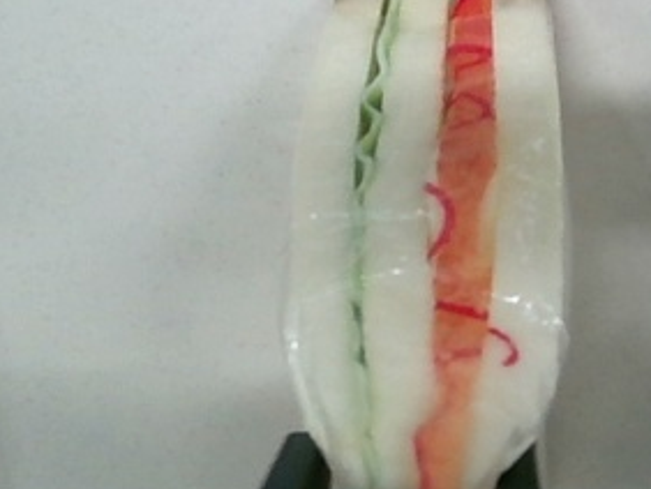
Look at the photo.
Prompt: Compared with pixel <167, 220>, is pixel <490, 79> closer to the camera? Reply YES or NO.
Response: YES

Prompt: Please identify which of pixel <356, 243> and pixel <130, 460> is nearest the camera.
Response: pixel <356, 243>

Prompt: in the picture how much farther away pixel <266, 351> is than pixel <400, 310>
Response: ~0.084 m

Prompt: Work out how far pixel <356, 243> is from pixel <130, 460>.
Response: ~0.122 m

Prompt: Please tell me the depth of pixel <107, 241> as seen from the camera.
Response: ~0.230 m

